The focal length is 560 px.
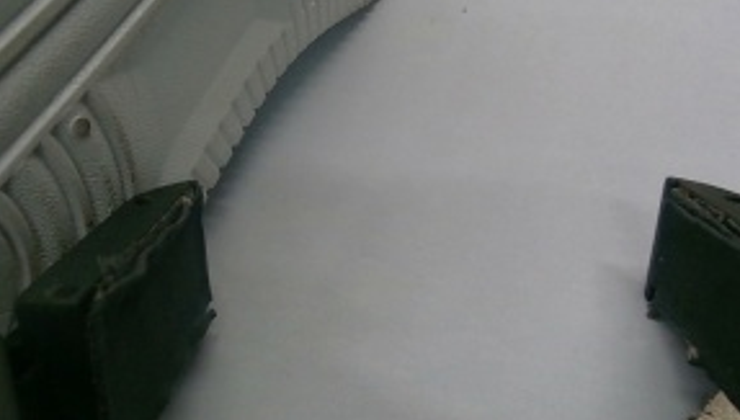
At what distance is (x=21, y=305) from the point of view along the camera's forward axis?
5.6cm

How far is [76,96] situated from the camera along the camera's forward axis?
0.07 m

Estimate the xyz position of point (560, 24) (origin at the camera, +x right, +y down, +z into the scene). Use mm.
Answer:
(55, -53, 156)

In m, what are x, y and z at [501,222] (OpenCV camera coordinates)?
(0.027, 0.002, 0.114)

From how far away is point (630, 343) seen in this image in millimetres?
97

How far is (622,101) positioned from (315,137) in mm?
75

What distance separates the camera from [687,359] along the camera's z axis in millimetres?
94

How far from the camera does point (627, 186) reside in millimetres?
118

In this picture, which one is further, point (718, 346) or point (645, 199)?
point (645, 199)

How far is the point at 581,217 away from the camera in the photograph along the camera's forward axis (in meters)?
0.11

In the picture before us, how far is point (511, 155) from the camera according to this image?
0.13m

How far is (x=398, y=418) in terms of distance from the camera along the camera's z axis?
0.301ft

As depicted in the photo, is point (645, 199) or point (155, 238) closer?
point (155, 238)

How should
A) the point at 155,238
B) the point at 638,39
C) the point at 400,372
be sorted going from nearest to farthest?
the point at 155,238, the point at 400,372, the point at 638,39

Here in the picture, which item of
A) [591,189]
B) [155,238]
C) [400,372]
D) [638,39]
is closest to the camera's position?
[155,238]

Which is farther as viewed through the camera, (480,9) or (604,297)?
(480,9)

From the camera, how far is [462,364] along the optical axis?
9.7 cm

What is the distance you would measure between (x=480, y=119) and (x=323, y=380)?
7.2 cm

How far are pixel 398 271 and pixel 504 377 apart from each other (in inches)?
1.07

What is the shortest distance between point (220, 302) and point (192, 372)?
1.4 centimetres

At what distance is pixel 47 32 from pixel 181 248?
3.1cm

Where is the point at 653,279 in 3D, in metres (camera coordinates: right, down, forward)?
(0.048, 0.012, 0.095)

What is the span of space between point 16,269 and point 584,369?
0.09 meters
